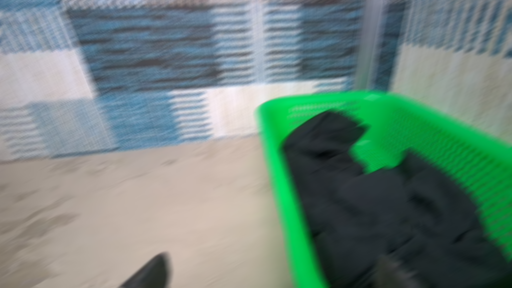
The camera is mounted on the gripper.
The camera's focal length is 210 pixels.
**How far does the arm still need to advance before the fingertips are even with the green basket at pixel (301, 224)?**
~5.5 centimetres

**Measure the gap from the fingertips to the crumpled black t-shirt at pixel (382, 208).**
~17.5 centimetres

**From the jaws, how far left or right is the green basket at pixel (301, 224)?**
right by 2.3 centimetres

